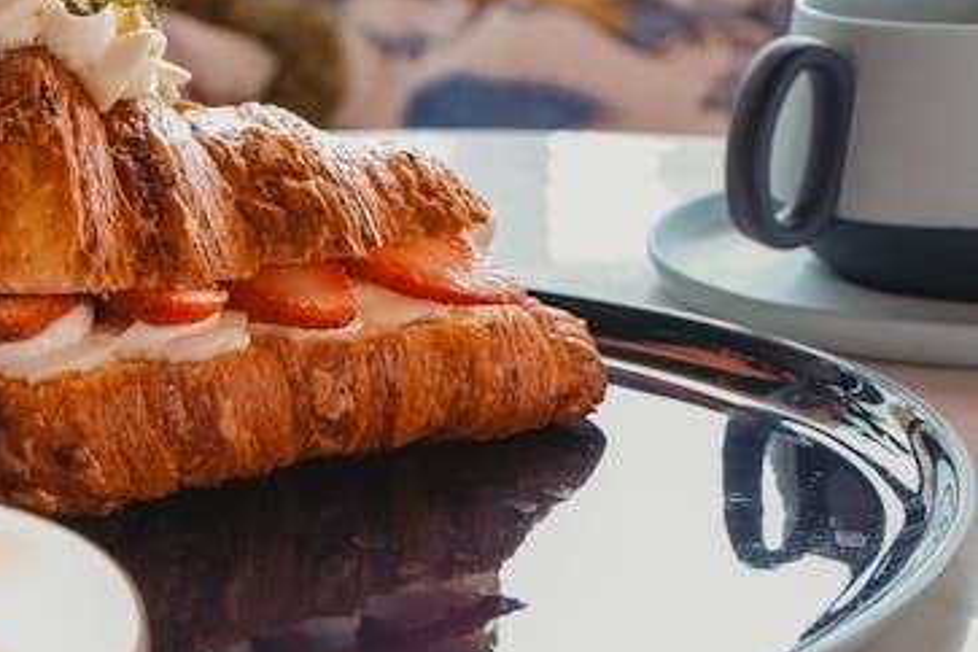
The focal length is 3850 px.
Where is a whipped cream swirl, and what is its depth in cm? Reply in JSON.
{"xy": [20, 22], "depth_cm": 66.6}
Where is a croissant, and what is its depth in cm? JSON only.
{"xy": [98, 268], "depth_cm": 65.2}
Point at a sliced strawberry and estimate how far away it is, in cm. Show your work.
Pixel: (437, 273)
Endpoints: (354, 259), (521, 284)
Size in pixels = sqrt((521 - 354)^2 + (284 - 259)^2) = 169 px
Actual size ≈ 3.1 cm
Depth = focal length * actual size / size in pixels = 3850 * 3.1 / 169 = 70.6 cm
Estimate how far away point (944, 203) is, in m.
0.751
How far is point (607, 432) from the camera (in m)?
0.672
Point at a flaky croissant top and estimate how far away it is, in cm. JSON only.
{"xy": [66, 189], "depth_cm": 65.1}
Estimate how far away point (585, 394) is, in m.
0.679
